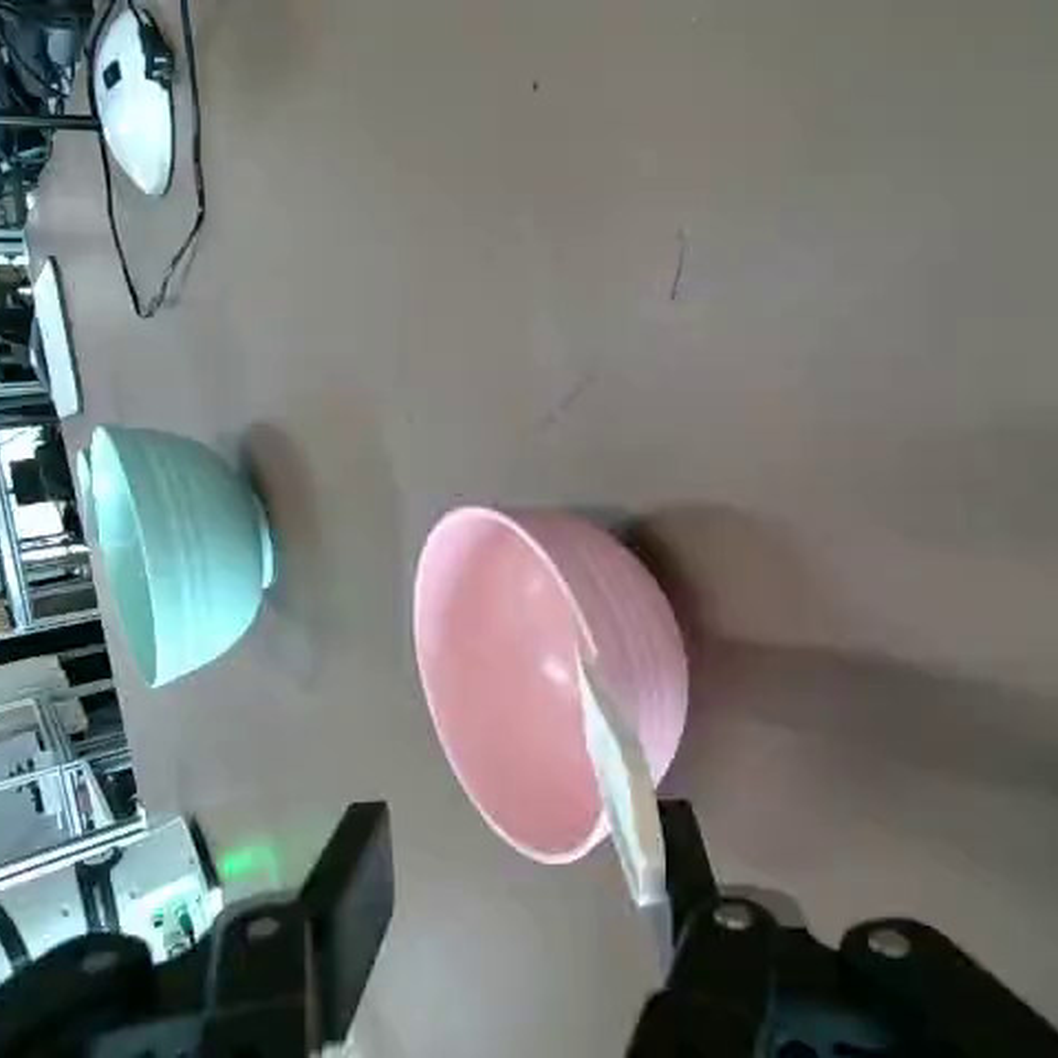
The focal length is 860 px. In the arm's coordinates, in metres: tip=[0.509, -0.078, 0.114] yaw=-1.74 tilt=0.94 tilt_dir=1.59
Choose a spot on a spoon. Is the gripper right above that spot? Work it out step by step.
Spoon: at (613, 761)
Going straight down, the gripper lands at: (623, 789)
Gap right in the picture ≈ -0.006 m
Gap up in the picture ≈ 0.002 m
Picture right, in the arm's axes = (cos(yaw), sin(yaw)) = (cos(-1.74), sin(-1.74)) = (-0.168, -0.986)
Picture up, in the arm's axes = (-sin(yaw), cos(yaw)) = (0.986, -0.168)
Move = gap right * picture right + gap up * picture up = -0.006 * (-0.168, -0.986) + 0.002 * (0.986, -0.168) = (0.003, 0.006) m
Goal = tip + move = (0.509, -0.078) + (0.003, 0.006) = (0.512, -0.072) m
Distance to move = sqrt(0.003^2 + 0.006^2) = 0.007 m
Lined up (within 0.02 m)? 0.007 < 0.02, so yes
